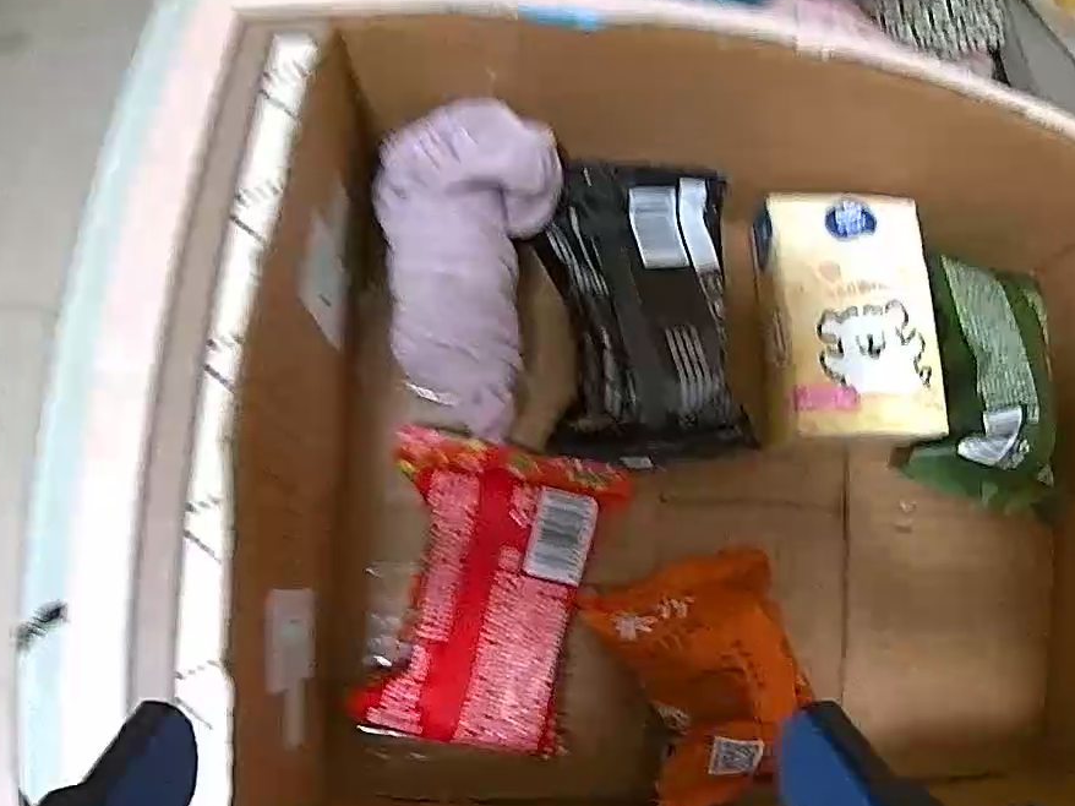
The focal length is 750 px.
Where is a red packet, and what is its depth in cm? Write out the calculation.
Position in the image: (492, 602)
Edges: (456, 744), (516, 449)
Apparent size = √((516 − 456)² + (744 − 449)²) = 301 px
Physical size ≈ 9.5 cm
Depth = focal length × physical size / apparent size = 750 × 9.5 / 301 = 23.7 cm
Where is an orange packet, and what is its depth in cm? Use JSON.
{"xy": [704, 675], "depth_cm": 21.8}
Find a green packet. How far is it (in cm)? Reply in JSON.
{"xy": [1000, 382], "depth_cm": 22.1}
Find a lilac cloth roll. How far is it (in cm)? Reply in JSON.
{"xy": [453, 259], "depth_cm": 22.0}
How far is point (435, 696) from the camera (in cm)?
22.2
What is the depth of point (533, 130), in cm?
20.6
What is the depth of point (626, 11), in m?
0.290
